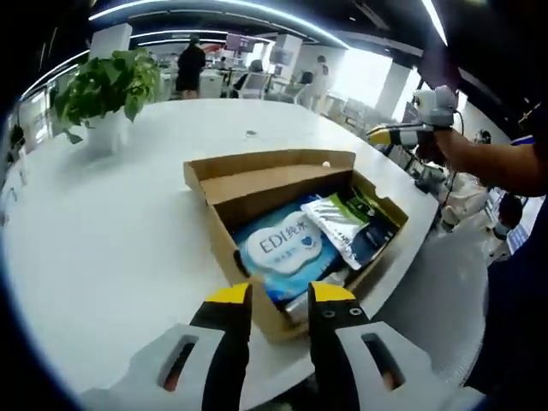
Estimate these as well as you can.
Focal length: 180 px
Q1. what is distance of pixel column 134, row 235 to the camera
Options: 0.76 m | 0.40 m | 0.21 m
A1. 0.21 m

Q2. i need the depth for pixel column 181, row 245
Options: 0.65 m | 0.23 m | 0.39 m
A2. 0.23 m

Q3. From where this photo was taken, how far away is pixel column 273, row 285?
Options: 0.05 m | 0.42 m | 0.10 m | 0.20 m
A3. 0.20 m

